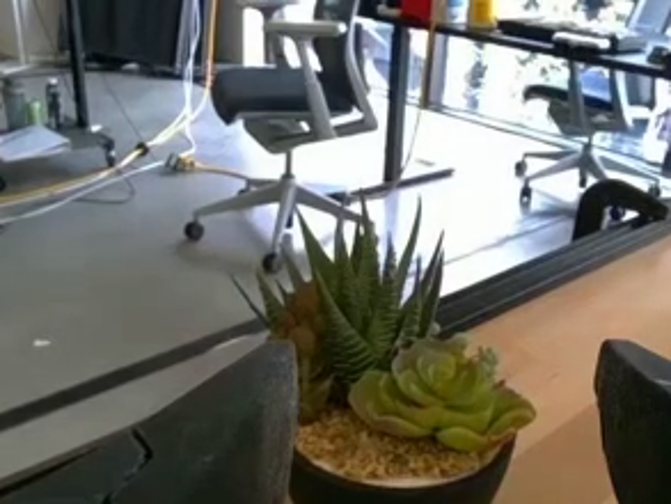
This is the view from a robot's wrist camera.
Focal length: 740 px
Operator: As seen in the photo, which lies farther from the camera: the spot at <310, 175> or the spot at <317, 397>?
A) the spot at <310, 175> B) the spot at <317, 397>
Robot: A
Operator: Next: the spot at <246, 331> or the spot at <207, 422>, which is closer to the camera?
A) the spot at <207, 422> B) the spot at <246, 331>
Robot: A
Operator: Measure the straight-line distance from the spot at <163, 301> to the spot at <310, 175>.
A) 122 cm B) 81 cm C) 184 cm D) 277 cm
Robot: A
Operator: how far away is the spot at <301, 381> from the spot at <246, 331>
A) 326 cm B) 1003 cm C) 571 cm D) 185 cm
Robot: D
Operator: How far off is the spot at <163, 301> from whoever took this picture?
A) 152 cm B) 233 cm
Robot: B
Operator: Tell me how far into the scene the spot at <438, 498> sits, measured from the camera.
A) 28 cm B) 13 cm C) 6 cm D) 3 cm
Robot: A
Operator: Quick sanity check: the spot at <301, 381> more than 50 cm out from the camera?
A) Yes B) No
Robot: B
